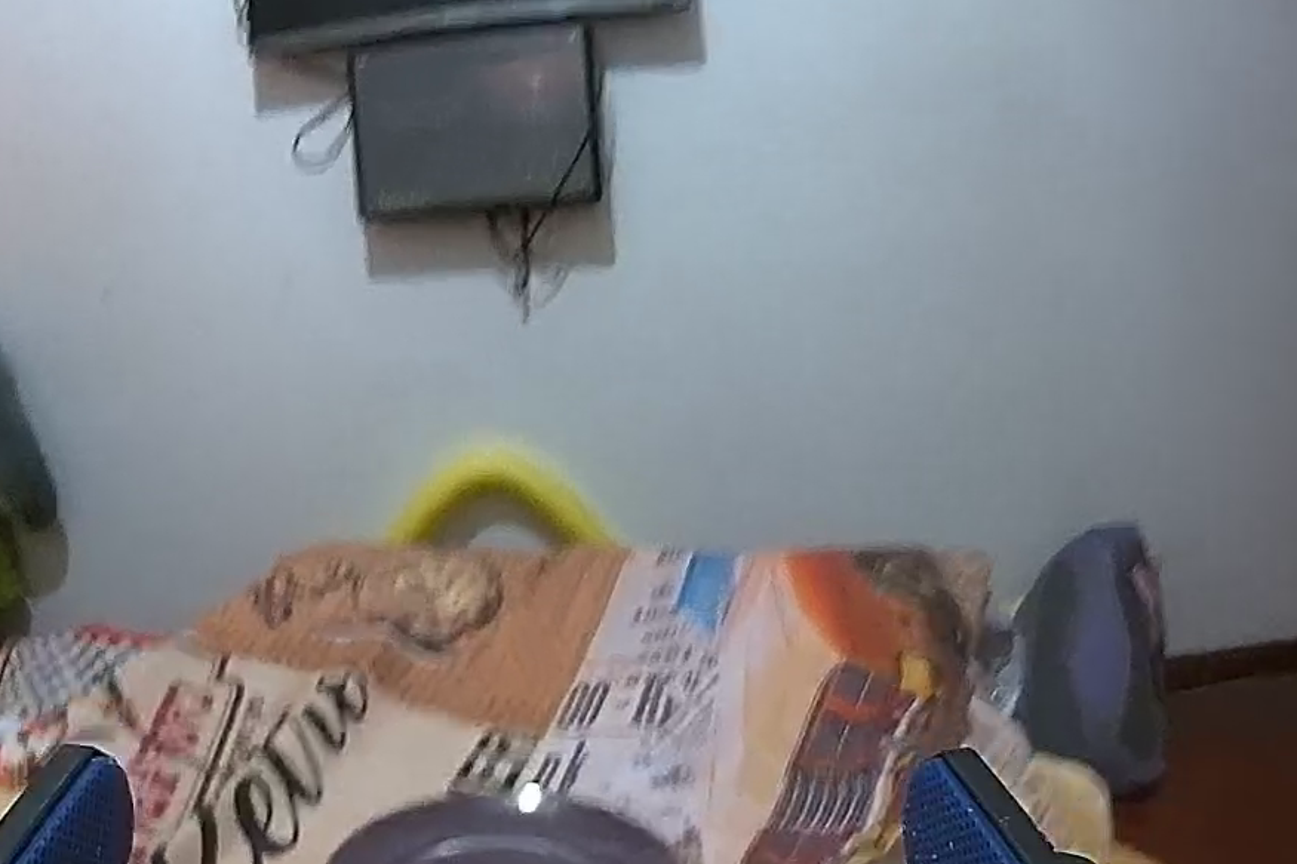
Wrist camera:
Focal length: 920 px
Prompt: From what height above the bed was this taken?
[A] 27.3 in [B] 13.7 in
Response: B

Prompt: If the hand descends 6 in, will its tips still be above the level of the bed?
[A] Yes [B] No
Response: A

